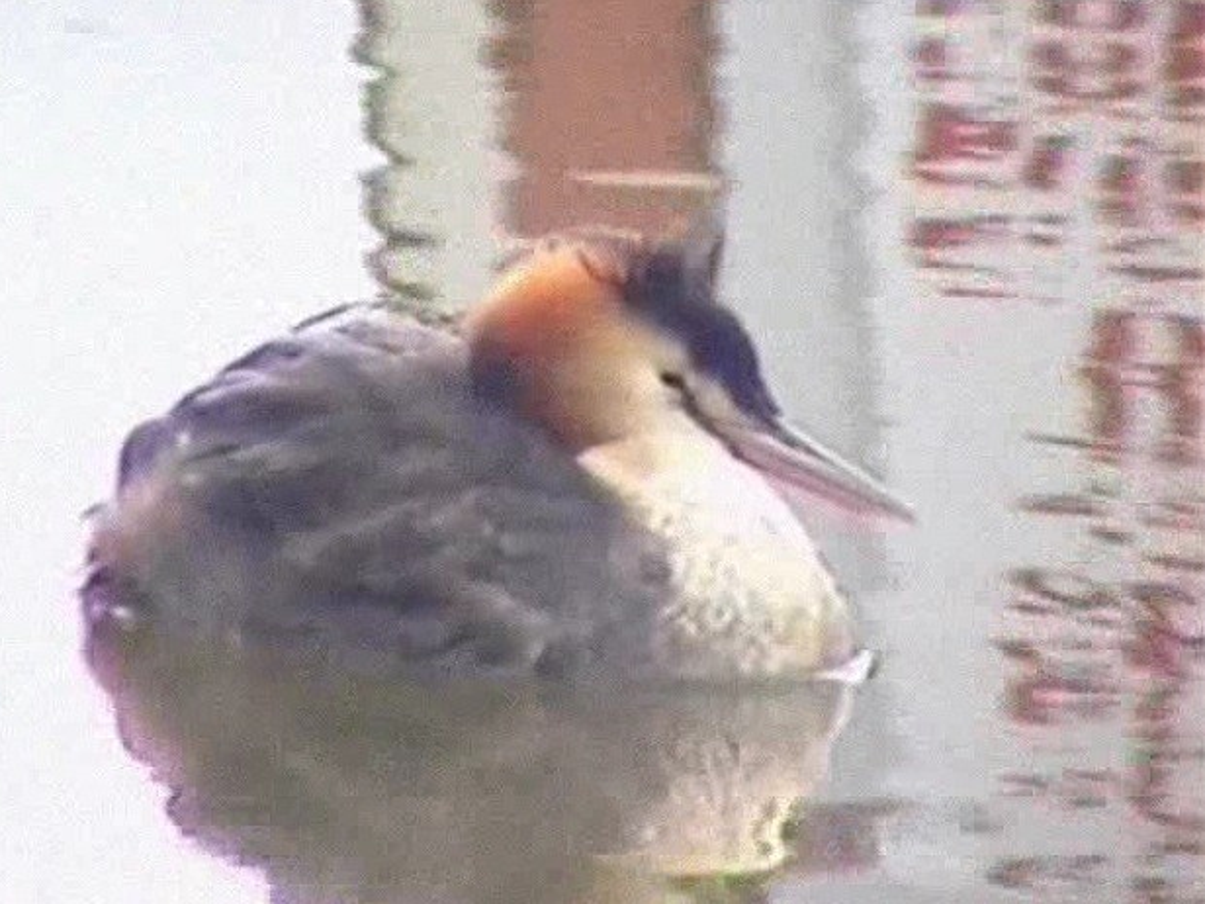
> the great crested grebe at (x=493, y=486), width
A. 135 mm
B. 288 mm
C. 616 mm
A.
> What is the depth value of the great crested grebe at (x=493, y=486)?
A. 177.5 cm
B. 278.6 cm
A.
